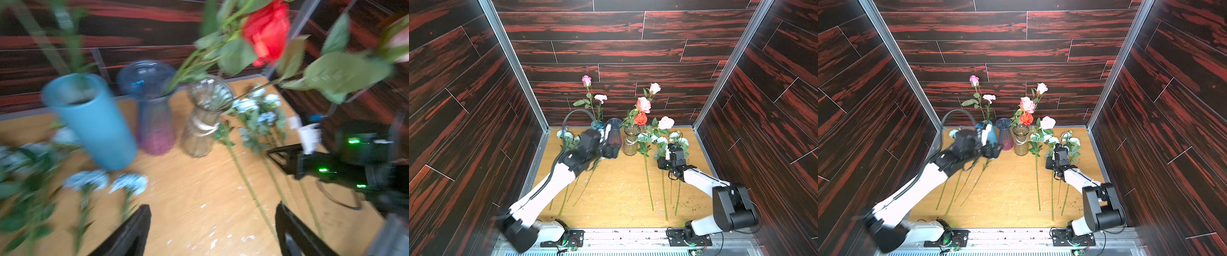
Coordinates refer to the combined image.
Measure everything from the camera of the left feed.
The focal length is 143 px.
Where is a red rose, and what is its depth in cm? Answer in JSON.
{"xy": [268, 30], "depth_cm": 16.3}
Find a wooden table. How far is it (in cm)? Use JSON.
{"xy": [199, 189], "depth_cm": 38.9}
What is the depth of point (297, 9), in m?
0.56
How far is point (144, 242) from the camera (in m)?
0.09
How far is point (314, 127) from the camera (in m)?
0.32
